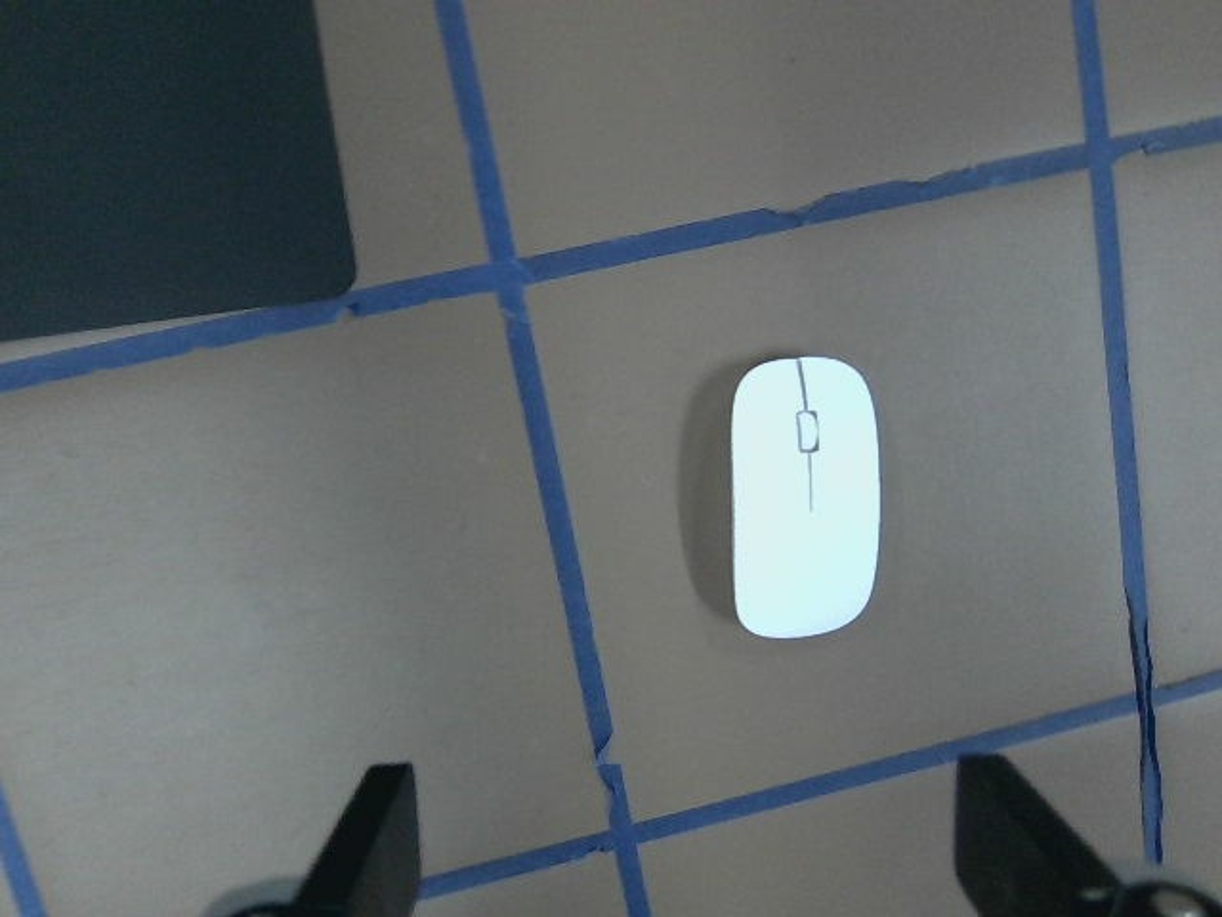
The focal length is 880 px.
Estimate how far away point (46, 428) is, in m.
0.314
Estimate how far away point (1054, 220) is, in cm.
34.7
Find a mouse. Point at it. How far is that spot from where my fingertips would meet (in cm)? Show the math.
Where the fingertips would meet: at (682, 784), depth ~ 16.0 cm
Mouse: at (804, 425), depth ~ 33.6 cm
Forward = object depth - fingertip depth = 33.6 - 16.0 = 17.6 cm
Right of the fingertips ~ 5.9 cm
Down from the fingertips ~ -7.1 cm
Distance = sqrt(forward**2 + right**2 + down**2) = sqrt(17.6**2 + 5.9**2 + (-7.1)**2) = 19.9 cm
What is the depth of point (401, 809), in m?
0.135
